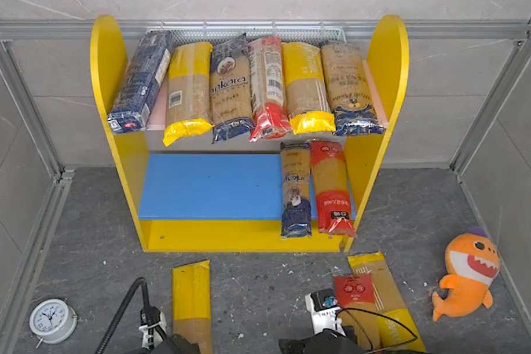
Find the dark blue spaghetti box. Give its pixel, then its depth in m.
(143, 71), 0.754 m
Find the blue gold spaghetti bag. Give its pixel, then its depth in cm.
(297, 222), 88.1 cm
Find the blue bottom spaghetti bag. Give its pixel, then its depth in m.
(354, 105), 0.711 m
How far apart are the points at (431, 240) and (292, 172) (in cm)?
41.8
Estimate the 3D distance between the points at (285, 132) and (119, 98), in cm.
28.5
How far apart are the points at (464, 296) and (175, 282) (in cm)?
64.7
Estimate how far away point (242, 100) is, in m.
0.717
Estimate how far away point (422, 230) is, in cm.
110.1
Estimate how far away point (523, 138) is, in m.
1.029
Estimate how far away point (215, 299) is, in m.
0.964
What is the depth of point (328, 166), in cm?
100.6
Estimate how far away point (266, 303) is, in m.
0.962
